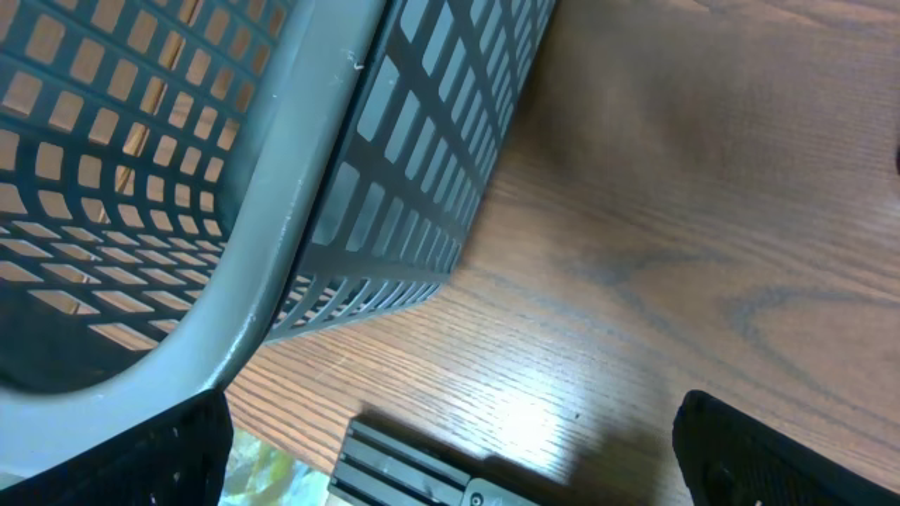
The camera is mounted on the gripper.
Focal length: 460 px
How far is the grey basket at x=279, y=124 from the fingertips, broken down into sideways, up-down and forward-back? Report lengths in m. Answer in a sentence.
For the tool tip to get to the grey basket at x=279, y=124, move it 0.037 m to the left, 0.054 m up and 0.032 m forward.
